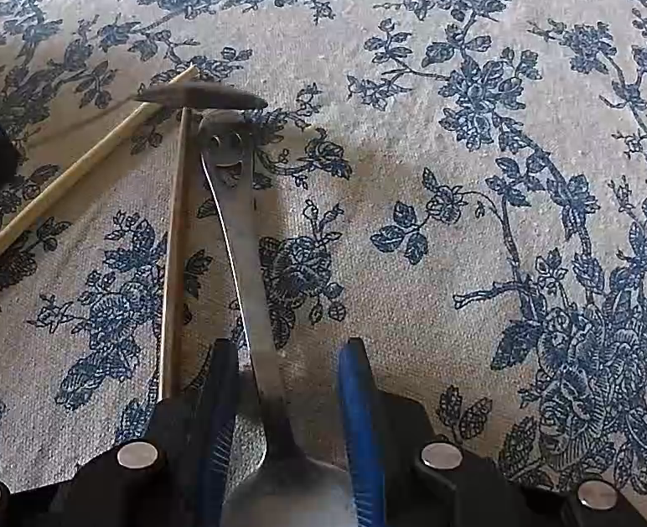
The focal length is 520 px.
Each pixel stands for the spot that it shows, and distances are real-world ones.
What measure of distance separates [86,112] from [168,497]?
147mm

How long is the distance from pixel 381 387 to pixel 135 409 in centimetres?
6.3

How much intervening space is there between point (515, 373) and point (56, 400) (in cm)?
12.3

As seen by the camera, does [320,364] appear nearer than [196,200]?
Yes

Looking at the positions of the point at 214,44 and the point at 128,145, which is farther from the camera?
the point at 214,44

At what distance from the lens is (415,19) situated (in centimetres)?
20.2

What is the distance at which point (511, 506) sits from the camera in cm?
6.8

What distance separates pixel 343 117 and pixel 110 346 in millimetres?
105

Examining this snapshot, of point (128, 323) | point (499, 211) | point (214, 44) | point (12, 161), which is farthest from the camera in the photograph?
point (214, 44)

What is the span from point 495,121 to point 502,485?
0.14m

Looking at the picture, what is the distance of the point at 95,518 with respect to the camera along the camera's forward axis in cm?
6.2

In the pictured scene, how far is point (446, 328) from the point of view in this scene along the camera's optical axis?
137 mm

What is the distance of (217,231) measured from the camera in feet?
0.49

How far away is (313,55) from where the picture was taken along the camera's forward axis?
186 mm

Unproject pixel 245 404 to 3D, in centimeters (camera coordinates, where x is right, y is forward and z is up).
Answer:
(-1.9, 12.5, -3.5)

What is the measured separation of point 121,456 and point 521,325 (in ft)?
0.36

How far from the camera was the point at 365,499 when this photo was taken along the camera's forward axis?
0.08 meters

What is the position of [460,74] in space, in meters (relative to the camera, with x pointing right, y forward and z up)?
(0.054, 0.186, 0.072)

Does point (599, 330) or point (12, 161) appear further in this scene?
point (599, 330)

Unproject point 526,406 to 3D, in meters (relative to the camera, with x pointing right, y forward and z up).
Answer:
(0.055, 0.127, -0.039)

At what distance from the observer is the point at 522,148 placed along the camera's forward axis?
0.554 ft

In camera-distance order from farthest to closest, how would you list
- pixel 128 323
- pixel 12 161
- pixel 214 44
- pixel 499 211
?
pixel 214 44, pixel 499 211, pixel 128 323, pixel 12 161

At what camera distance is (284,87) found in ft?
0.58
